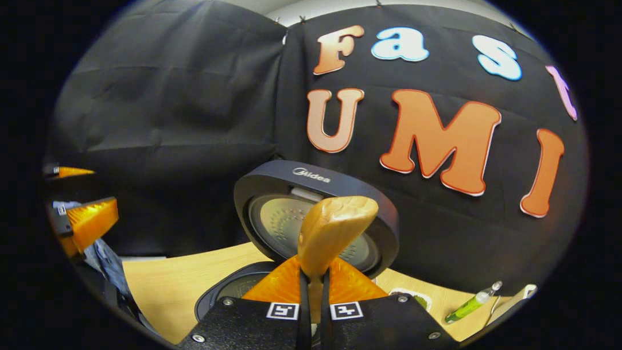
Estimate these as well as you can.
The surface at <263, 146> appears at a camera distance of 92.6cm.
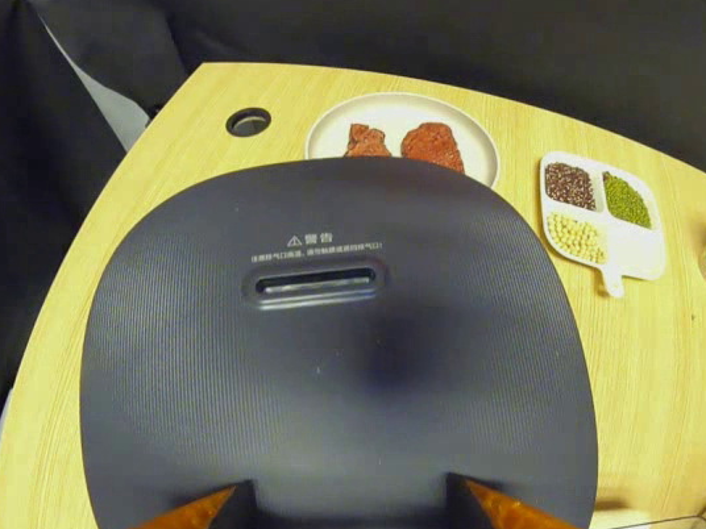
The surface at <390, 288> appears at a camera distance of 16.2cm.
